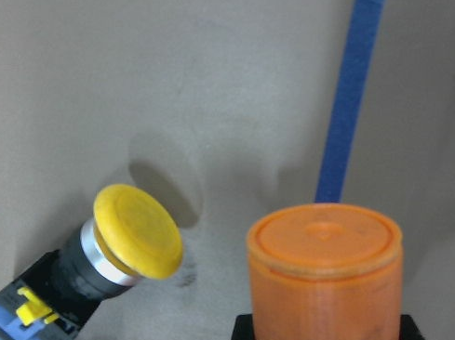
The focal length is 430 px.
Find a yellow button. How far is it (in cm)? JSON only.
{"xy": [139, 231], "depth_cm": 14.4}
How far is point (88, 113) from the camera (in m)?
0.162
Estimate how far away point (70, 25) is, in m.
0.152
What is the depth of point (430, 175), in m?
0.169
